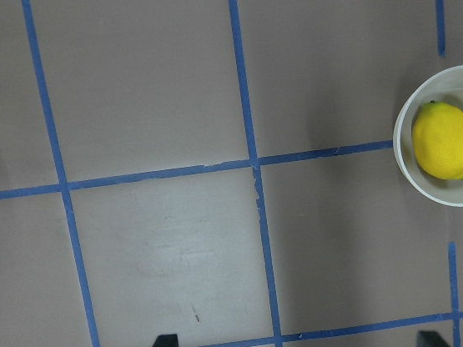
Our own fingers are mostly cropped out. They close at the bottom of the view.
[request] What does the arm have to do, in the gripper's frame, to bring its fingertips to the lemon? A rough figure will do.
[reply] 0.18 m to the right, 0.09 m up and 0.28 m forward, gripper frame.
